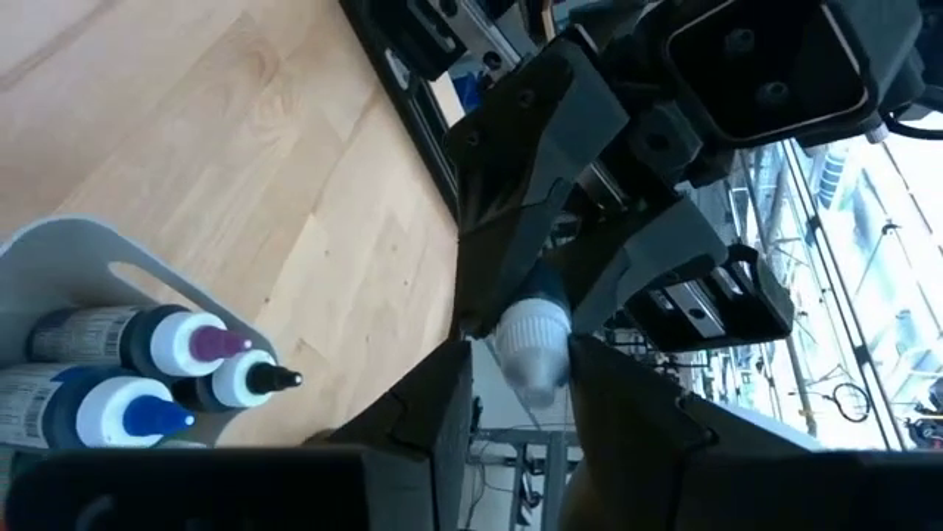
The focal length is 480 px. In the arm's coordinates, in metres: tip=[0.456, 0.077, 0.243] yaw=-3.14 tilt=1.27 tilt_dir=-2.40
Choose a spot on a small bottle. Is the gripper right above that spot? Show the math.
Small bottle: at (168, 341)
Spot straight below the gripper: (62, 380)
Offset right in the picture ≈ 0.022 m
Offset up in the picture ≈ 0.017 m
Picture right, in the arm's axes = (cos(yaw), sin(yaw)) = (cos(-3.14), sin(-3.14)) = (-1.000, -0.002)
Picture up, in the arm's axes = (-sin(yaw), cos(yaw)) = (0.002, -1.000)
Move = offset right * picture right + offset up * picture up = 0.022 * (-1.000, -0.002) + 0.017 * (0.002, -1.000) = (-0.022, -0.017) m
Target = tip + move = (0.456, 0.077) + (-0.022, -0.017) = (0.434, 0.060) m
Length of the move = sqrt((-0.022)^2 + (-0.017)^2) = 0.028 m
Lined up (within 0.02 m)? 0.028 >= 0.02, so no
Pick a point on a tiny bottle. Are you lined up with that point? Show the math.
Tiny bottle: at (251, 376)
Spot straight below the gripper: (62, 380)
Offset right in the picture ≈ 0.062 m
Offset up in the picture ≈ 0.007 m
Picture right, in the arm's axes = (cos(yaw), sin(yaw)) = (cos(-3.14), sin(-3.14)) = (-1.000, -0.002)
Picture up, in the arm's axes = (-sin(yaw), cos(yaw)) = (0.002, -1.000)
Move = offset right * picture right + offset up * picture up = 0.062 * (-1.000, -0.002) + 0.007 * (0.002, -1.000) = (-0.062, -0.007) m
Target = tip + move = (0.456, 0.077) + (-0.062, -0.007) = (0.394, 0.070) m
Length of the move = sqrt((-0.062)^2 + (-0.007)^2) = 0.062 m
Lined up (within 0.02 m)? 0.062 >= 0.02, so no
